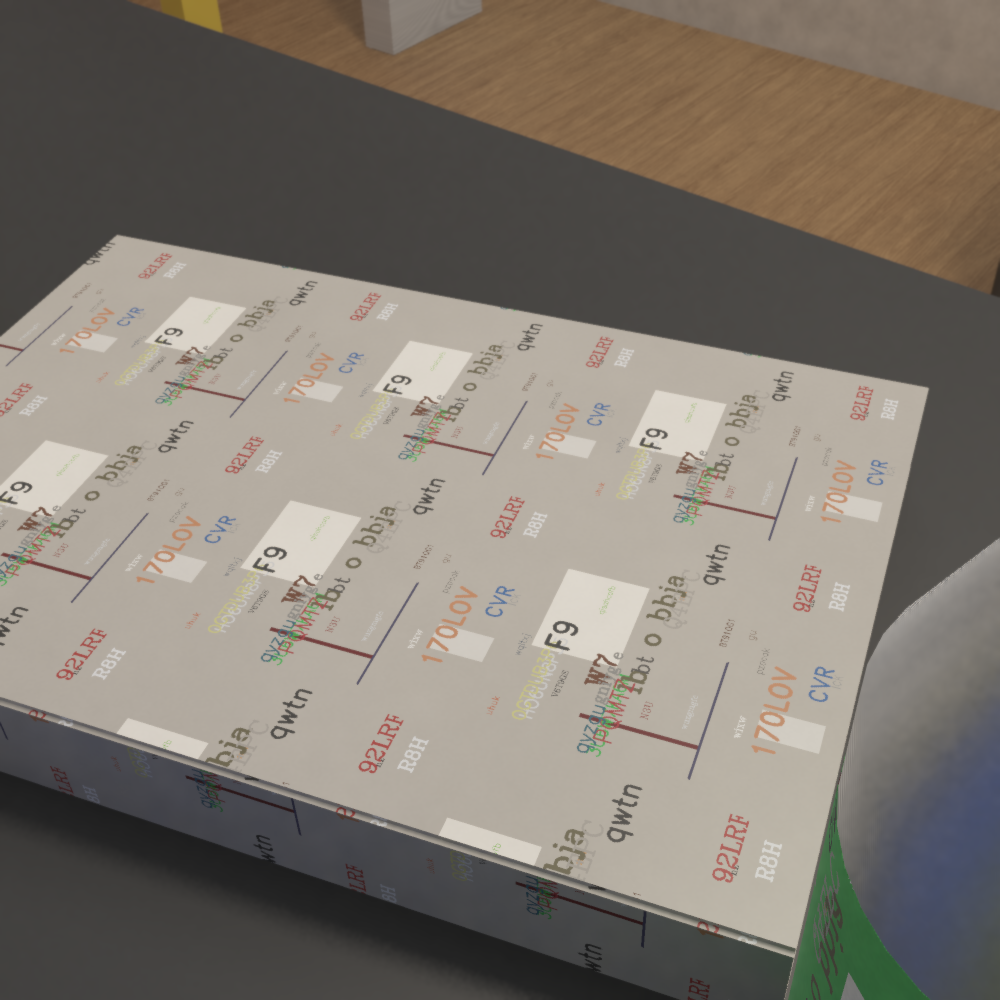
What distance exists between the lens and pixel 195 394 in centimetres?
30.4

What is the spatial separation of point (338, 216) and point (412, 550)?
0.182 m

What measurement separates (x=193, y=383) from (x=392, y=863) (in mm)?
134

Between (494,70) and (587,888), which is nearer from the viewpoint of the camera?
(587,888)

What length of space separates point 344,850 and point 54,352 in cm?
15.6

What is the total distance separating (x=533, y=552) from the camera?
26.2 centimetres

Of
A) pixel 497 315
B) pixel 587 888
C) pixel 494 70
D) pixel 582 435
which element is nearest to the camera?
pixel 587 888

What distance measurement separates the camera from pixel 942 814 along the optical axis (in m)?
0.114

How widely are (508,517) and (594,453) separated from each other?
0.027 metres

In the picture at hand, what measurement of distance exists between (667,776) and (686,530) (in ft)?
0.199

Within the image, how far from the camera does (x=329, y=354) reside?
31.5 cm

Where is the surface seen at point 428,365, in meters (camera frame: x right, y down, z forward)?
(-0.017, -0.032, 0.310)

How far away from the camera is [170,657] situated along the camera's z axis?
0.244 m

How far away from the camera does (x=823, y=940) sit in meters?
0.143

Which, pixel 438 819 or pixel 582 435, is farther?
pixel 582 435

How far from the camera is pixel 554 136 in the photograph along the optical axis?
2.510m

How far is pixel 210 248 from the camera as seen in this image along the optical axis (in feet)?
1.312

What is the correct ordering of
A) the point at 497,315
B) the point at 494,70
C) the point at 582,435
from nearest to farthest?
1. the point at 582,435
2. the point at 497,315
3. the point at 494,70

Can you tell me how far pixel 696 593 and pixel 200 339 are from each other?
14.2 cm

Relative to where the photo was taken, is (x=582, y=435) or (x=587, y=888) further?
(x=582, y=435)

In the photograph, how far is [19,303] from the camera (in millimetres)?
380

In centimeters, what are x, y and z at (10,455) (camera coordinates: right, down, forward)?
(-10.7, -1.0, 29.0)

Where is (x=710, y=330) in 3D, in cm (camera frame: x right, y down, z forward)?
(5.7, -4.6, 35.9)
